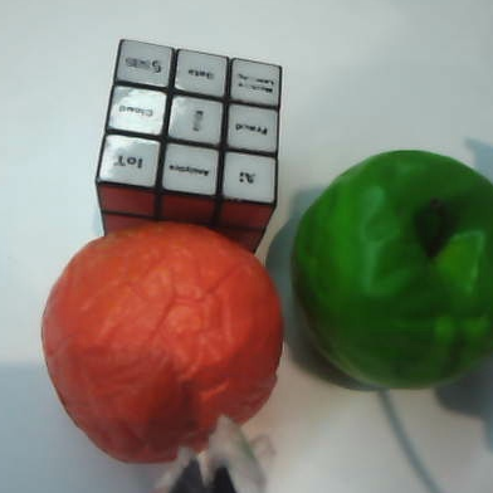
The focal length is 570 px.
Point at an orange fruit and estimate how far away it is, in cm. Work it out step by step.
Position in the image: (164, 318)
Edges: (50, 376), (278, 300)
Apparent size = sqrt((278 - 50)^2 + (376 - 300)^2) = 240 px
Actual size ≈ 6.8 cm
Depth = focal length * actual size / apparent size = 570 * 6.8 / 240 = 16.1 cm
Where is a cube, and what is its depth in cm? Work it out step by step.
Position in the image: (191, 130)
Edges: (105, 134), (277, 155)
Apparent size = sqrt((277 - 105)^2 + (155 - 134)^2) = 173 px
Actual size ≈ 5.5 cm
Depth = focal length * actual size / apparent size = 570 * 5.5 / 173 = 18.1 cm
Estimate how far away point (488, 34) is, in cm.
30.9
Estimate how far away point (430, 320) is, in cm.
16.9
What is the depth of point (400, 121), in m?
0.28
